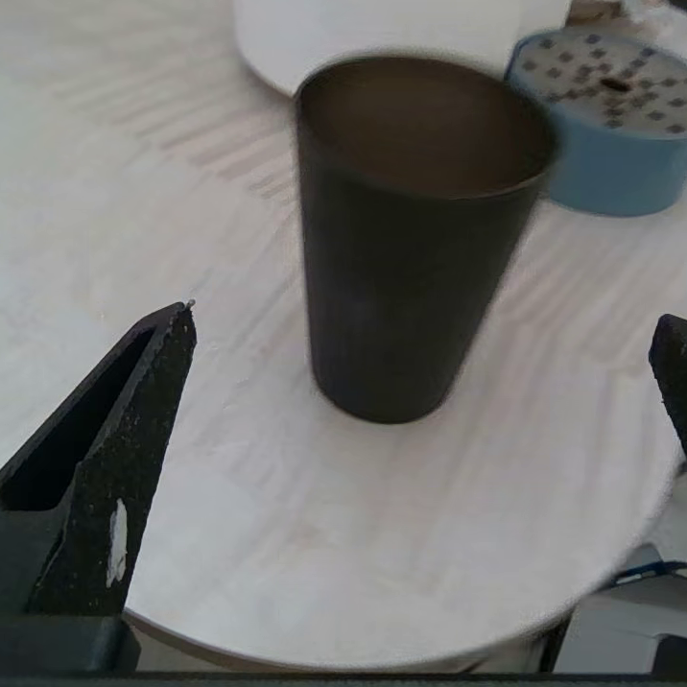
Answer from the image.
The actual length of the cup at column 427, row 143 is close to 12.1cm.
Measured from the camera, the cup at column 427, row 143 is 20.5cm away.
